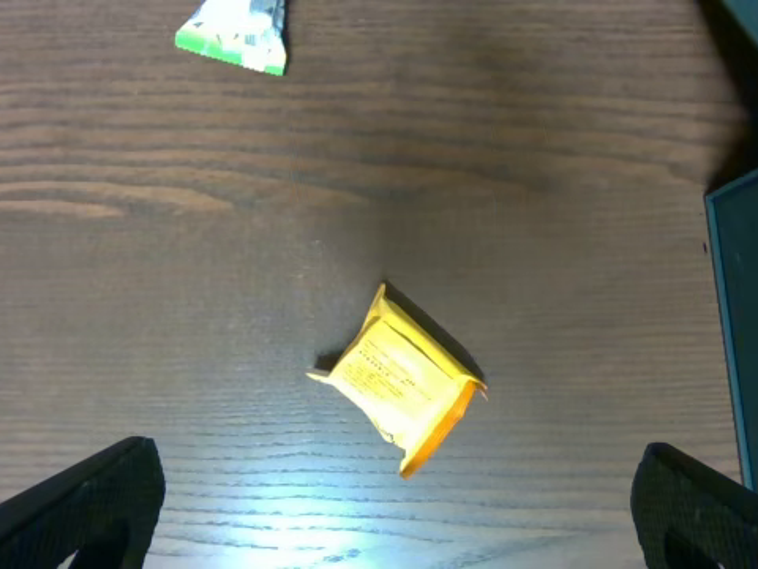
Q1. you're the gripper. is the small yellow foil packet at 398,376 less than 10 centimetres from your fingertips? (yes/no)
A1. no

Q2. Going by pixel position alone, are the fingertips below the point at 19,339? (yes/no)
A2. yes

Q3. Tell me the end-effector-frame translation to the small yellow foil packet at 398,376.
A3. 0.3 centimetres right, 7.4 centimetres down and 12.9 centimetres forward

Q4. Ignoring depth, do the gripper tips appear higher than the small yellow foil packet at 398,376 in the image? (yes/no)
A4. no

